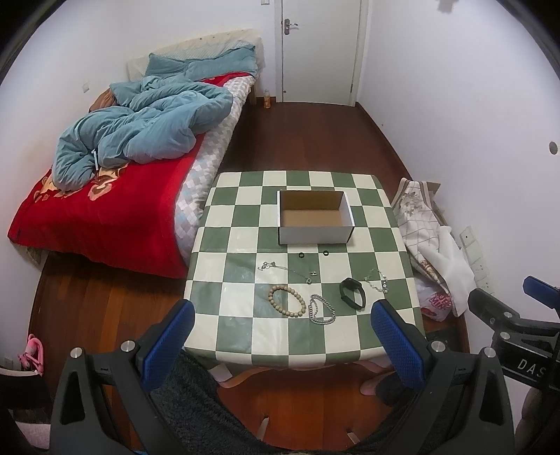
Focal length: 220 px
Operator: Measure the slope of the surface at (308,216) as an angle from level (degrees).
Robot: 1
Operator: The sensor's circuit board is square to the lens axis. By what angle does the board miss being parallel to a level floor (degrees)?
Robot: 37
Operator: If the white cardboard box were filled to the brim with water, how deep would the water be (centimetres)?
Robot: 7
